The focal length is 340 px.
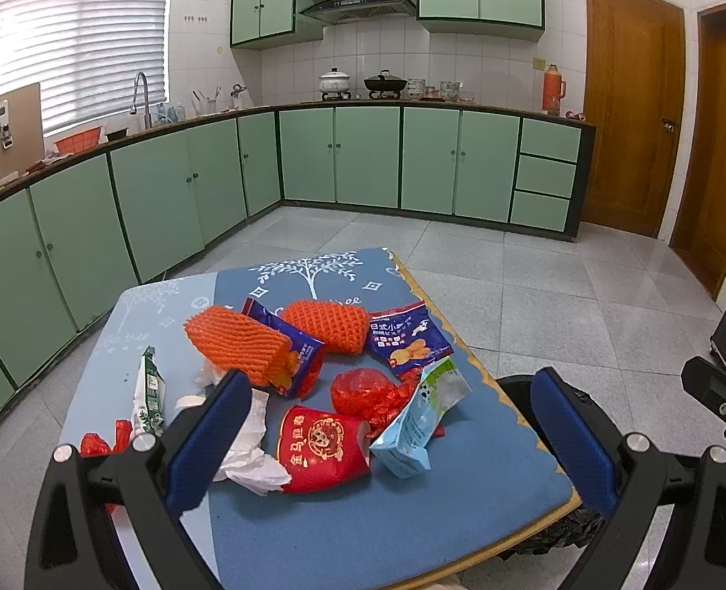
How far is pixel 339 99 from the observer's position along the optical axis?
218.6cm

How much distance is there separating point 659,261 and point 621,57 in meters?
1.554

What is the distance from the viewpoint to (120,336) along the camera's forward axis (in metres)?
0.450

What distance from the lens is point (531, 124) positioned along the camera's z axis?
1.617m

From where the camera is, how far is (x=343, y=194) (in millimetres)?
2329

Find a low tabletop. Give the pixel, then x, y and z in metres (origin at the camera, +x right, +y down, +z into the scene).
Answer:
[367,541], at (-0.001, 0.205, 0.227)

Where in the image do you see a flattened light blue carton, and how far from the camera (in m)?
(418, 425), 0.291 m

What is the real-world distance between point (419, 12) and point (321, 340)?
85.37 inches

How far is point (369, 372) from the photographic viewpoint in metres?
0.349

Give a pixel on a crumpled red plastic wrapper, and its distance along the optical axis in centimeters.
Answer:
(367, 395), 31.2 centimeters

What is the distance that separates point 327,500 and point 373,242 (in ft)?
5.710

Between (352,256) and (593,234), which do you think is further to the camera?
(593,234)

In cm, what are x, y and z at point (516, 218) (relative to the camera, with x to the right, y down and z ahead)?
(96.9, -48.4, 195.4)

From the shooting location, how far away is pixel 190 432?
0.254 feet

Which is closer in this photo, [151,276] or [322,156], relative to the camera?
[151,276]

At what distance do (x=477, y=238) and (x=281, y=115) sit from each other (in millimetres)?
1629

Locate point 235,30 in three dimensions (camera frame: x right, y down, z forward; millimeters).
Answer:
(-1098, -2104, 1979)

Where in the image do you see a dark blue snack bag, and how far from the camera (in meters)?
(302, 354), 0.365 meters

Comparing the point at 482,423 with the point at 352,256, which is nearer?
the point at 482,423

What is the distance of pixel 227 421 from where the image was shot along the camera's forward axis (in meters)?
0.094

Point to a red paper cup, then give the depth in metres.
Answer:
(324, 448), 0.277 metres

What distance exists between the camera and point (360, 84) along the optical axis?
234.2 centimetres

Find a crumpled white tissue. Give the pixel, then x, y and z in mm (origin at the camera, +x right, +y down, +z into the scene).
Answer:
(249, 460), at (-99, 141, 254)
